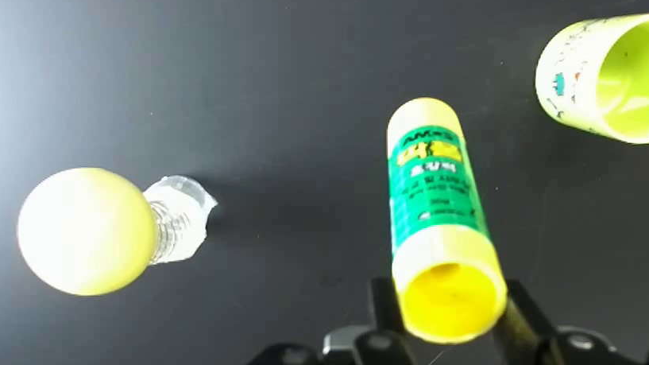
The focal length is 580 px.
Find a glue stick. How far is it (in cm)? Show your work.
Location: (446, 267)
Edge pixels: (392, 234), (481, 208)
Apparent span = √((481 − 392)² + (234 − 208)²) = 93 px
Real span ≈ 2.7 cm
Depth = focal length × real span ÷ apparent span = 580 × 2.7 ÷ 93 = 16.8 cm
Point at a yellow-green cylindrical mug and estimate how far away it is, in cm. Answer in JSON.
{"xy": [625, 64], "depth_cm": 46.5}
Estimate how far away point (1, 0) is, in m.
0.425
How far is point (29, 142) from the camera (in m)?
0.460
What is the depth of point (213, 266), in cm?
51.2
